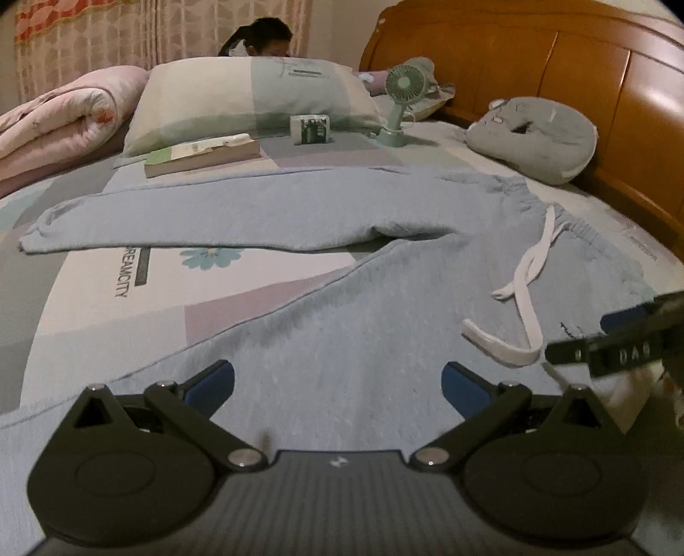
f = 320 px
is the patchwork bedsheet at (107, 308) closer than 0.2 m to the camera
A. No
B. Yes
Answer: A.
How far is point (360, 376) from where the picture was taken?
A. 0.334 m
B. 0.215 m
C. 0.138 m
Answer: B.
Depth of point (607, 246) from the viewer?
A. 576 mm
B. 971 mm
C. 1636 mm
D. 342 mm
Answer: D.
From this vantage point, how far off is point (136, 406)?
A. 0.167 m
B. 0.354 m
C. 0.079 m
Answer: C.
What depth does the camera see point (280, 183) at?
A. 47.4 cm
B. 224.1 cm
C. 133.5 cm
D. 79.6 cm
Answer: A.
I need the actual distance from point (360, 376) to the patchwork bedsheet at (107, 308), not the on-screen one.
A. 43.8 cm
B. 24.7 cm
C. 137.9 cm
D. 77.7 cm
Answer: B.
